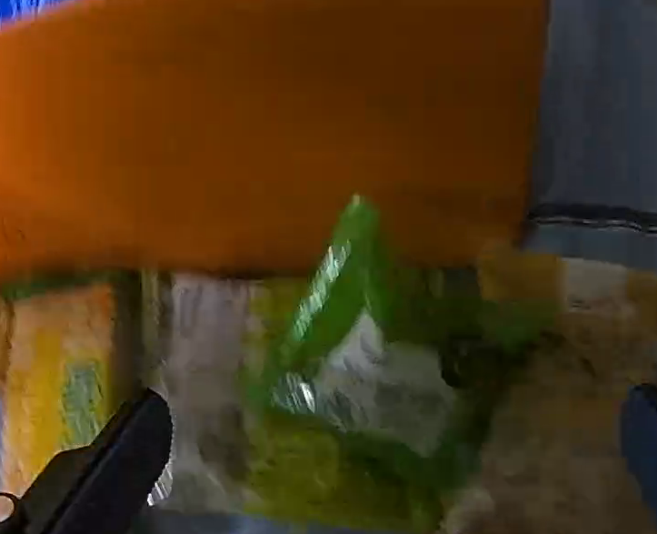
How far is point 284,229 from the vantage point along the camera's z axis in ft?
0.505

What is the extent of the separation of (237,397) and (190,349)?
0.074ft

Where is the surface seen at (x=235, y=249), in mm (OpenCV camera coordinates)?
(-28, -5, 166)

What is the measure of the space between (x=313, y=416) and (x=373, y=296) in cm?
3.9

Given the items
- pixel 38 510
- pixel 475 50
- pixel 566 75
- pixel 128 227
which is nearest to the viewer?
pixel 38 510

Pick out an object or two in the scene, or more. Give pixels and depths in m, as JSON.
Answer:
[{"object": "green packet", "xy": [368, 397], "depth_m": 0.132}, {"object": "orange box", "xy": [177, 124], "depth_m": 0.114}]

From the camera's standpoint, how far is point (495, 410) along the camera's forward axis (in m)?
0.135

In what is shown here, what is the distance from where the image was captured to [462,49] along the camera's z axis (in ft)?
0.312

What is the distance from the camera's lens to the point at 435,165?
12.6cm

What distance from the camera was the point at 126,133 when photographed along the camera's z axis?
11.8 centimetres

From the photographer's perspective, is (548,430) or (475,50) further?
(548,430)

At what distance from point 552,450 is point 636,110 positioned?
0.463 ft

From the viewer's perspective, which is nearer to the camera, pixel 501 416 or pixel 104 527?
pixel 104 527

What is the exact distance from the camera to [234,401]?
16.3cm

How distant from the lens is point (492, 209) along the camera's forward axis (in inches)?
5.65

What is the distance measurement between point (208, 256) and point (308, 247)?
1.27 inches

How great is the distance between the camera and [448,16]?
3.47 inches

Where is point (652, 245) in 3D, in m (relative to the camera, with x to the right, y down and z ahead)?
(0.108, -0.006, 0.165)
